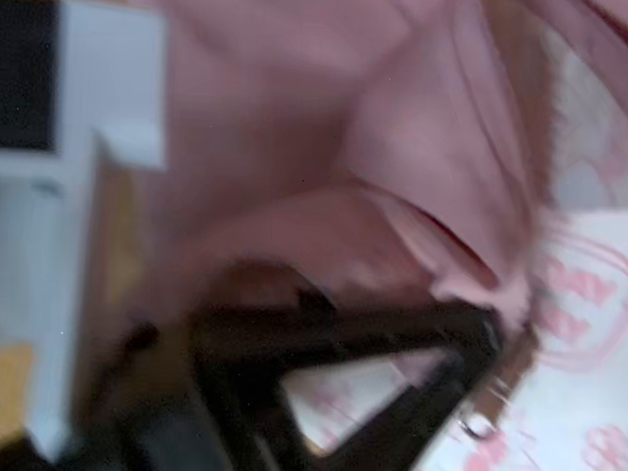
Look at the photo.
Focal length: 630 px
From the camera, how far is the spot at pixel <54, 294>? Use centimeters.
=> About 13.1 centimeters.
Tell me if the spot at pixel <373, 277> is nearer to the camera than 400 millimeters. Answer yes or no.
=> yes
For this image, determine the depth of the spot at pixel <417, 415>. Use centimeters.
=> Roughly 16.4 centimeters.
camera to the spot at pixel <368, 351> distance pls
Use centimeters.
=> The camera is 15.2 centimeters from the spot at pixel <368, 351>.
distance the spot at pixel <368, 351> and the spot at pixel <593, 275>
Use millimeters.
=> My estimate is 73 millimeters.
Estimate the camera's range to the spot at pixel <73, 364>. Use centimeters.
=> The spot at pixel <73, 364> sits about 13.0 centimeters away.
